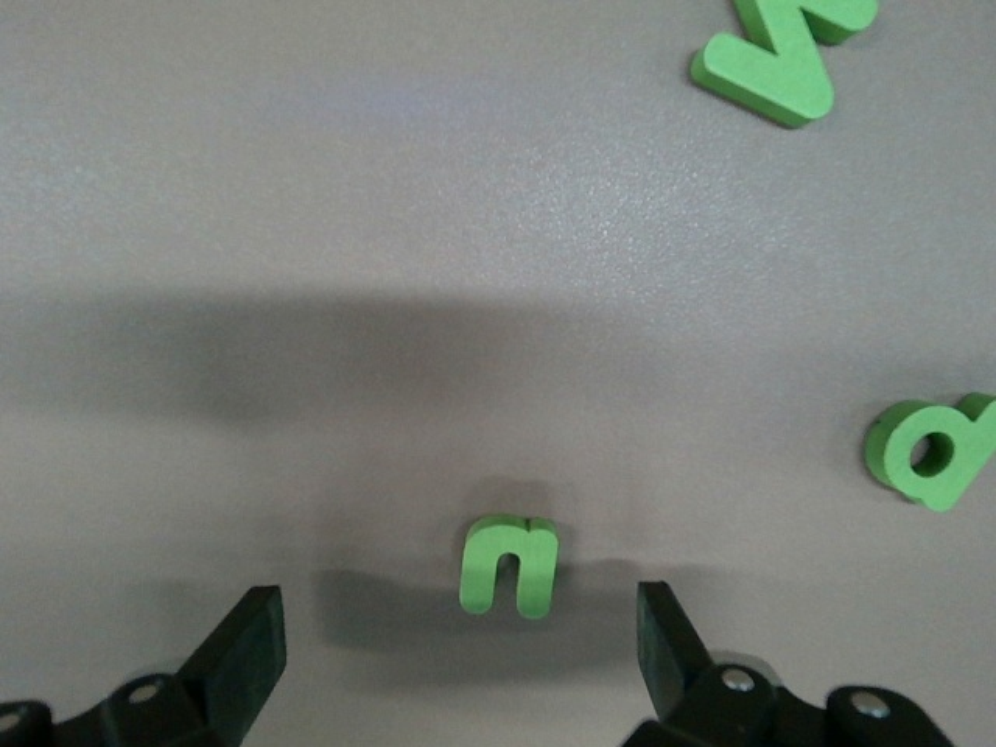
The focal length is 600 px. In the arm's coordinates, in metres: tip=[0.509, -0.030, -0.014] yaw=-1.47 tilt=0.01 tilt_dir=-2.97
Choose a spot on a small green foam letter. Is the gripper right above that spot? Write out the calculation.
Small green foam letter: at (959, 434)
Going straight down, the gripper lands at: (461, 595)
Error right in the picture: about 0.123 m
Error up in the picture: about 0.046 m
Picture right, in the arm's axes = (cos(yaw), sin(yaw)) = (cos(-1.47), sin(-1.47)) = (0.101, -0.995)
Picture up, in the arm's axes = (-sin(yaw), cos(yaw)) = (0.995, 0.101)
Move = error right * picture right + error up * picture up = 0.123 * (0.101, -0.995) + 0.046 * (0.995, 0.101) = (0.058, -0.118) m
Goal = tip + move = (0.509, -0.030) + (0.058, -0.118) = (0.567, -0.148) m
Distance to move = sqrt(0.058^2 + (-0.118)^2) = 0.131 m
Lined up (within 0.02 m)? 0.131 >= 0.02, so no
